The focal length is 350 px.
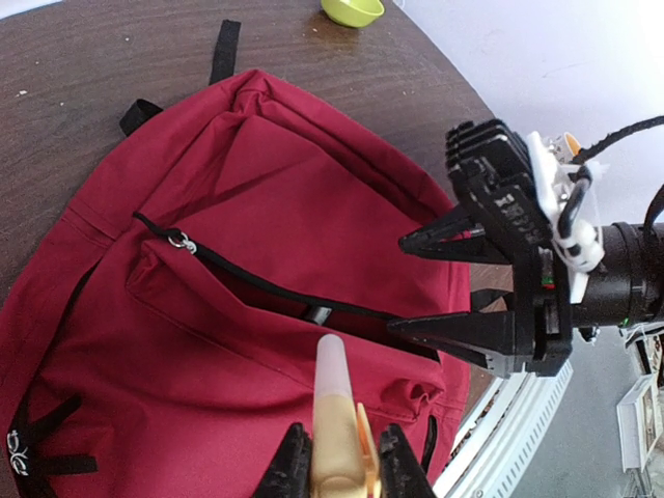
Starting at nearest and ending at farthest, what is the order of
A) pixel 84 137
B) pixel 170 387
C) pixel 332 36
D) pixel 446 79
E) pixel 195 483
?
pixel 195 483 < pixel 170 387 < pixel 84 137 < pixel 332 36 < pixel 446 79

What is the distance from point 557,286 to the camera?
147mm

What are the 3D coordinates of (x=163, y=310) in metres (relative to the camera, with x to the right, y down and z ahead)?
(-0.115, 0.033, 0.205)

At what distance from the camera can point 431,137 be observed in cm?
48.1

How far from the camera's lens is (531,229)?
12.2cm

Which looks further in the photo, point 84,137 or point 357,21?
point 357,21

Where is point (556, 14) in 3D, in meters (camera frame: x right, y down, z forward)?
(0.426, -0.486, 0.482)

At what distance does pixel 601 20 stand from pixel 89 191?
32.33 inches

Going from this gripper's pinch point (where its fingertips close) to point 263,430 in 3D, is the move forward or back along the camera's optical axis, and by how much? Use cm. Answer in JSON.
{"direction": "forward", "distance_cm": 9.8}

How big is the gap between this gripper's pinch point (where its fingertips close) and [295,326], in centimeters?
10.2

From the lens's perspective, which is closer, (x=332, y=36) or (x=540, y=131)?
(x=332, y=36)

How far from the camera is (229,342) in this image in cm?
21.5

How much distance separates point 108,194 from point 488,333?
10.83 inches

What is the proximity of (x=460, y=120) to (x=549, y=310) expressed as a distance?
1.615 ft

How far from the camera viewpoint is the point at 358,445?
0.083 meters

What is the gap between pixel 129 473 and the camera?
0.475ft

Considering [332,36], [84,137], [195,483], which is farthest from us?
[332,36]

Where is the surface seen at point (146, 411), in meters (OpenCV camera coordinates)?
(-0.110, 0.086, 0.165)

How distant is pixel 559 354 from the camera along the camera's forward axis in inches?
5.47

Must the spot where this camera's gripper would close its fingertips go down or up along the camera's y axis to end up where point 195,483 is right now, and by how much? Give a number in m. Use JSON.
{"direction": "down", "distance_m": 0.073}

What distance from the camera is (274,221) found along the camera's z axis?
0.796ft

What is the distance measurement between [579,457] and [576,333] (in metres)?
0.209

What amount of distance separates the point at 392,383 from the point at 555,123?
2.180 feet

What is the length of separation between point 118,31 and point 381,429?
0.497 meters

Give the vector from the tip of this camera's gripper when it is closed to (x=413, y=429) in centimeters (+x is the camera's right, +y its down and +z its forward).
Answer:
(5.2, 7.1, 13.9)

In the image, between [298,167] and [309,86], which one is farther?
[309,86]

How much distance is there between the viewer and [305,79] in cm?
40.4
